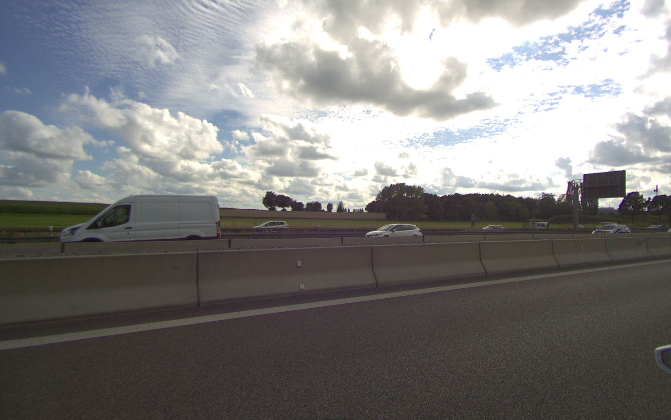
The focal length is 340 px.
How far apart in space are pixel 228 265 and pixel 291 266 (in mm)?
1150

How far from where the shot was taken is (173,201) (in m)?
13.5

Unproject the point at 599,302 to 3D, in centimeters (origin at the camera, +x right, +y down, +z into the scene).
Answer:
(462, 152, 609)

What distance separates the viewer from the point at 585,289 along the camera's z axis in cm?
706

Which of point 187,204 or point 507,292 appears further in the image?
point 187,204

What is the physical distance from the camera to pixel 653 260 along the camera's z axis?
12.1 m

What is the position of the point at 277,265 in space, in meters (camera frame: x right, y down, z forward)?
(-1.11, 0.94, 6.28)

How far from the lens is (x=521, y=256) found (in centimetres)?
1011

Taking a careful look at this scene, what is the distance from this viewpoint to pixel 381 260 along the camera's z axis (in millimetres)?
7494

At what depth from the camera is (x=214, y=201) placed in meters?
14.2

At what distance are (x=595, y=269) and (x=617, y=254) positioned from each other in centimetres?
422

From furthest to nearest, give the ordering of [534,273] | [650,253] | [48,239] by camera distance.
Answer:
[650,253] > [534,273] > [48,239]

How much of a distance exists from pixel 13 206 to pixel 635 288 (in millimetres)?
103646

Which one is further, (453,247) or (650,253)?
(650,253)

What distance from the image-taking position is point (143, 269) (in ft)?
17.0

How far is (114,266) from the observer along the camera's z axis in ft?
16.5

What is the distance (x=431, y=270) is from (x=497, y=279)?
156 centimetres

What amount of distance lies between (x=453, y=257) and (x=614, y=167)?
52388 mm

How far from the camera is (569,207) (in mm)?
50010

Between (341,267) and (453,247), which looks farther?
(453,247)

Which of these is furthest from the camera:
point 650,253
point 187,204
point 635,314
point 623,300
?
point 650,253

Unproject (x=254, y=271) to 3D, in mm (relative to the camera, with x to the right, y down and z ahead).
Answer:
(-1484, 995, 6086)

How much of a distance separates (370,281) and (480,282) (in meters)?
2.50
